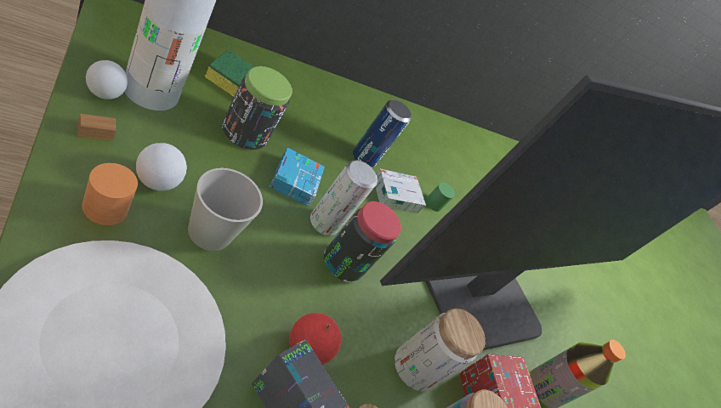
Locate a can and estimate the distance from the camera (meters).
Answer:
[343, 197], 0.834 meters

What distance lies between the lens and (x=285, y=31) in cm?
110.5

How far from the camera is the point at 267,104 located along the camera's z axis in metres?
0.862

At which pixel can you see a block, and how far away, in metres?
[96, 127], 0.780 metres

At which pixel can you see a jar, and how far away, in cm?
(439, 349), 73.4 cm

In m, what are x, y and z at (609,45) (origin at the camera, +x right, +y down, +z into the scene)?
(0.544, -0.347, 1.223)

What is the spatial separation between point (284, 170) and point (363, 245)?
20.4 cm

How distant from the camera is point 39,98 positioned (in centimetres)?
185.6

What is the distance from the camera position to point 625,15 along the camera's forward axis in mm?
1166

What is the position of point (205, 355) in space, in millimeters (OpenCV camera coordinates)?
(-186, 182, 670)

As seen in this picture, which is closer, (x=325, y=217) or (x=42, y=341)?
(x=42, y=341)

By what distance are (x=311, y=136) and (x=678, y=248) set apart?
3.586 feet

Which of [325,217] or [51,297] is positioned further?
[325,217]

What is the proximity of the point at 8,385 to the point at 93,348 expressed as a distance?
0.087 m

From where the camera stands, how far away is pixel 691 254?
5.016ft

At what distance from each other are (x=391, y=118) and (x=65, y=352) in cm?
60.8

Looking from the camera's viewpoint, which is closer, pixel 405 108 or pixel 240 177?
pixel 240 177

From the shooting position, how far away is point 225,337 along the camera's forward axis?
0.710m

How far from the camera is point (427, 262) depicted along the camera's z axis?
2.372ft

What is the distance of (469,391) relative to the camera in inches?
32.91
